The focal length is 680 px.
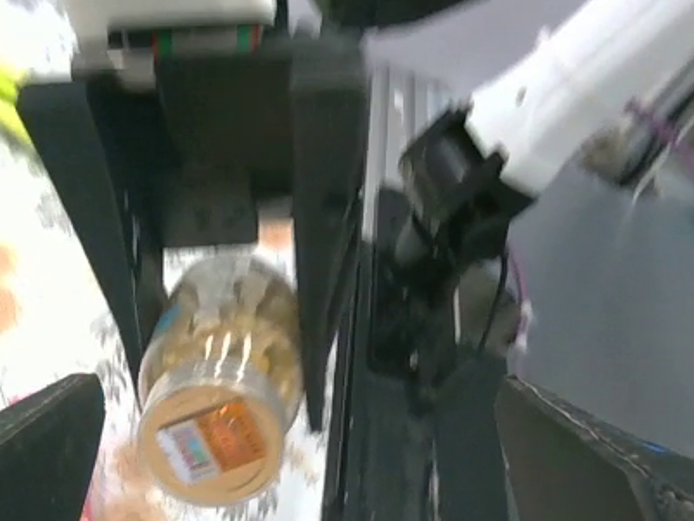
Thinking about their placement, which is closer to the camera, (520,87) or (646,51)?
(646,51)

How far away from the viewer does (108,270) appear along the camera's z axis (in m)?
0.213

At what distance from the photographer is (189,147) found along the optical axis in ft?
0.729

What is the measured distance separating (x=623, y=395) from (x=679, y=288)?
183 mm

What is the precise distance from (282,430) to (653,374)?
1.675ft

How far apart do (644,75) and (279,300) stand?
11.58 inches

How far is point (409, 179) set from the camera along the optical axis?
18.97 inches

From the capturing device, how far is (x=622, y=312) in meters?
0.638

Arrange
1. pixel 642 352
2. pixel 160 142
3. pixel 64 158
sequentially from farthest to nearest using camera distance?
1. pixel 642 352
2. pixel 160 142
3. pixel 64 158

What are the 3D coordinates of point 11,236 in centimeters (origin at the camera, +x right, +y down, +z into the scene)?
(-23.0, -1.7, 45.3)

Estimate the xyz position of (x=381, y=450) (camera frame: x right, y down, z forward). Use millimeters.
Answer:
(23, 128, 452)

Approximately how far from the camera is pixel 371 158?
2.135 feet

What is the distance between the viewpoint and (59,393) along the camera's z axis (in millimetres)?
122

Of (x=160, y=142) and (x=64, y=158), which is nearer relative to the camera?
(x=64, y=158)

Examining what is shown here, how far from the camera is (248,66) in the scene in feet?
0.647

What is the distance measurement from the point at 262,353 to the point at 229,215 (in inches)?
3.12

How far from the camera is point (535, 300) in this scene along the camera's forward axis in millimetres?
606

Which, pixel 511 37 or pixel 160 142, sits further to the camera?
pixel 511 37

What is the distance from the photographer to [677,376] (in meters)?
0.608

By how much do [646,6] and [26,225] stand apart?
1.348 ft

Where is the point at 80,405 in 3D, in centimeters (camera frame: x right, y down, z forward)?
(-5.3, 2.9, 13.1)

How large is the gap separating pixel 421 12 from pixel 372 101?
435mm

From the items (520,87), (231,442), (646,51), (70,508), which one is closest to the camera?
(70,508)
